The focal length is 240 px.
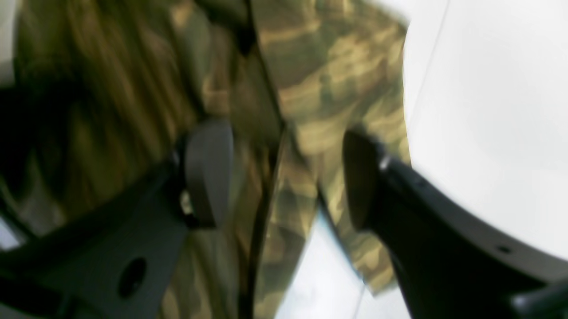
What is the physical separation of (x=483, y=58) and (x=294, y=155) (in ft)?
0.837

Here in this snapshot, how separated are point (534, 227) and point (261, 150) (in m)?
0.318

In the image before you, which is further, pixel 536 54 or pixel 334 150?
pixel 536 54

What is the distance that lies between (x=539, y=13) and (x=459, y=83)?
0.159m

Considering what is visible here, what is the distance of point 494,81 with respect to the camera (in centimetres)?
27.5

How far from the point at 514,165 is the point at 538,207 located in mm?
55

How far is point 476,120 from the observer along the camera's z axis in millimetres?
268

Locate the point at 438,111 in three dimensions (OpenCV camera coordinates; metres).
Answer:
(0.166, -0.052, 0.261)

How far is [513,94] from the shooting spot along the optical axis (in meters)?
0.278

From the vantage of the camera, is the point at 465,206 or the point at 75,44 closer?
the point at 75,44

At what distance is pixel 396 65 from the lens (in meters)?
0.248

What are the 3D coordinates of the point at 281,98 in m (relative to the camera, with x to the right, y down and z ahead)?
(-0.003, -0.053, 0.210)

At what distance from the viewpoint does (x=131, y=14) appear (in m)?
0.189

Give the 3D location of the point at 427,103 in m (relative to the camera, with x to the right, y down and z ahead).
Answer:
(0.154, -0.061, 0.260)

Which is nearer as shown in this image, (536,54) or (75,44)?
(75,44)

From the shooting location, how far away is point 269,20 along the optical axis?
0.214m

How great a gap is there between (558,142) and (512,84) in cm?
9.0

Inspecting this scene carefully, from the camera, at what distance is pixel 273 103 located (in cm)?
21.0

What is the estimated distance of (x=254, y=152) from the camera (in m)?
0.212

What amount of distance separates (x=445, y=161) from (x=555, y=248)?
0.562 ft

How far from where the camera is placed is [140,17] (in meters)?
0.190
